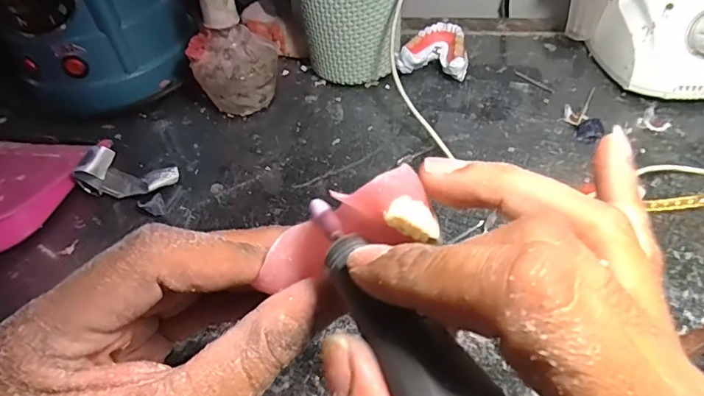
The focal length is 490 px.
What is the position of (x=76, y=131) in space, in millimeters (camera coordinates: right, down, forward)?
(-262, -64, 463)

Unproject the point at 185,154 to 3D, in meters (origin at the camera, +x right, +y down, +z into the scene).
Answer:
(-0.141, -0.037, 0.413)

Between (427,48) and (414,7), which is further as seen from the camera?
(414,7)

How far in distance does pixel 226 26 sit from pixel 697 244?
1.222ft

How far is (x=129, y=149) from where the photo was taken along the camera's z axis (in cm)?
43.2

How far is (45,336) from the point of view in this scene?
0.124 metres

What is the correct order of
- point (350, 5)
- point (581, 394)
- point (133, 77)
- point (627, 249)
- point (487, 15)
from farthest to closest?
point (487, 15)
point (133, 77)
point (350, 5)
point (627, 249)
point (581, 394)

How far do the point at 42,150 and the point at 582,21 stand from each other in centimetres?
49.6

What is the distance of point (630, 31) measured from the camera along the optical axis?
0.393 m

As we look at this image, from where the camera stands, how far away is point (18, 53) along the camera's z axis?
44.7cm

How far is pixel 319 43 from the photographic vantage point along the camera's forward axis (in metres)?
0.434

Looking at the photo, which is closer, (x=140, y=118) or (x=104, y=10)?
(x=104, y=10)

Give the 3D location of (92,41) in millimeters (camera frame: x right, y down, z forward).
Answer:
(-225, -136, 421)

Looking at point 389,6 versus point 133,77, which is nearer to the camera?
point 389,6

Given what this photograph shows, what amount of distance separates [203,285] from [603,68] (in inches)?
16.79

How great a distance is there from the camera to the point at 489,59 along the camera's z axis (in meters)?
0.472

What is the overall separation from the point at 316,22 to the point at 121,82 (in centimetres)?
19.3

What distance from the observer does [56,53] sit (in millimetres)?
421

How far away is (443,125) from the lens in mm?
409

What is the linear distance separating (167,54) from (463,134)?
29.6cm

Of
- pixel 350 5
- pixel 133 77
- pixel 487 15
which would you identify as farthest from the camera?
pixel 487 15

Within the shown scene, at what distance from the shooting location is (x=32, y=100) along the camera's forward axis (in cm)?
47.3

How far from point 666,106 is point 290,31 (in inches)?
13.79
